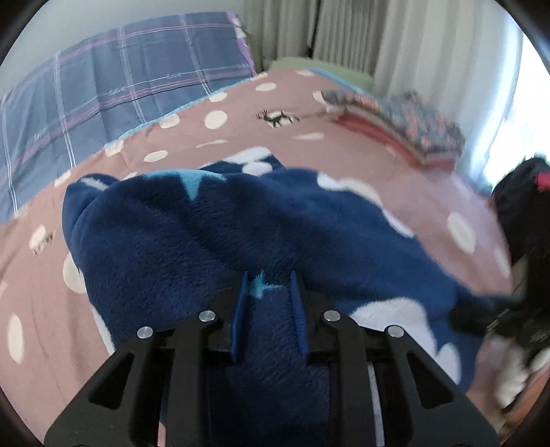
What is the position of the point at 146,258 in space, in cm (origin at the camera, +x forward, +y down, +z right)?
(10.8, 2.0, -7.3)

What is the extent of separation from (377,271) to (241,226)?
85mm

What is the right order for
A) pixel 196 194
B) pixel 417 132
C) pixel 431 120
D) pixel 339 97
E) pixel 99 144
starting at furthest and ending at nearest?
pixel 99 144, pixel 339 97, pixel 431 120, pixel 417 132, pixel 196 194

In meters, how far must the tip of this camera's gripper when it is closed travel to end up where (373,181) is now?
0.212

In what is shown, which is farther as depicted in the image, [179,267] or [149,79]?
[149,79]

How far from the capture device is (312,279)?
10.7 cm

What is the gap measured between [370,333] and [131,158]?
2.009ft

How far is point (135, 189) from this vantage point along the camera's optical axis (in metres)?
0.126

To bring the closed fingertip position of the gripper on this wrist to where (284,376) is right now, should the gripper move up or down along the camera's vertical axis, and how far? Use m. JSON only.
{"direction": "down", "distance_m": 0.030}

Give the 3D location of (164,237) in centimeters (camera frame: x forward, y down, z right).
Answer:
(11.8, 0.8, -6.6)

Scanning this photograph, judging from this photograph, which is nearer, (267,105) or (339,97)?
(339,97)

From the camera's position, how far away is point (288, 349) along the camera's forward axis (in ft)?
0.263

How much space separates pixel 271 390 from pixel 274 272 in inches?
2.42

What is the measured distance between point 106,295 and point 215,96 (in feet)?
2.429

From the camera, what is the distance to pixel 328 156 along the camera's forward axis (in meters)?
0.291

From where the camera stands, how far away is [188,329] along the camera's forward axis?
0.214 feet

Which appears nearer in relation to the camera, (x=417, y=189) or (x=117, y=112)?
(x=417, y=189)

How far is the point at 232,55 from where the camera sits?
774 millimetres

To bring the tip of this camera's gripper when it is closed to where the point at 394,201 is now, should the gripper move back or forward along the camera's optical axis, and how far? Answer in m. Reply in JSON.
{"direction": "forward", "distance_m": 0.109}

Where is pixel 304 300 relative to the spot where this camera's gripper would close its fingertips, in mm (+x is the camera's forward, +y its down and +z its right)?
(-43, -1, 15)

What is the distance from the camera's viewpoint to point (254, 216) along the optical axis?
12.8 centimetres

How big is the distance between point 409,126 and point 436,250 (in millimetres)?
200

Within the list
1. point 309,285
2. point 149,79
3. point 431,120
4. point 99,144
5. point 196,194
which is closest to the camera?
point 309,285

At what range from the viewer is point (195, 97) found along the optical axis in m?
0.713

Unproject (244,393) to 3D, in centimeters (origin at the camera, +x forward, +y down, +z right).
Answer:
(6.7, 7.2, -1.1)

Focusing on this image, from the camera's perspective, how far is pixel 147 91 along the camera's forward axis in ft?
1.946

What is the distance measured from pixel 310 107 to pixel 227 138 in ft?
0.822
